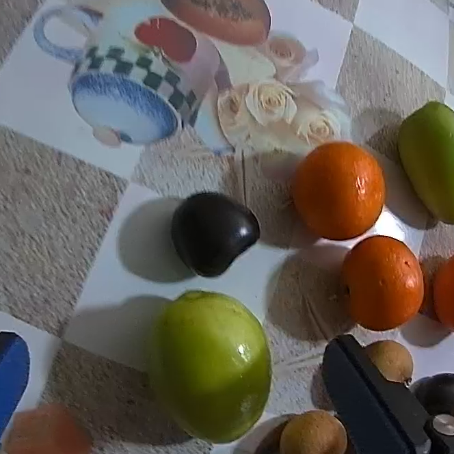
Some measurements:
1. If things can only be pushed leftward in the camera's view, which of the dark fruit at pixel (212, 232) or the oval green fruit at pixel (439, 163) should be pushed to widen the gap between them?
the dark fruit
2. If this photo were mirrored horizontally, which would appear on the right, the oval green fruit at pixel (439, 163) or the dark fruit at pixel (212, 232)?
the dark fruit
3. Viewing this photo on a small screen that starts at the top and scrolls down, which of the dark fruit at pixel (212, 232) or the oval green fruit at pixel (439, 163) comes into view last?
the dark fruit
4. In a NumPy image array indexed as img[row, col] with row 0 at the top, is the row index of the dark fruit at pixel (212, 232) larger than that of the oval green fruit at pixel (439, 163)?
yes
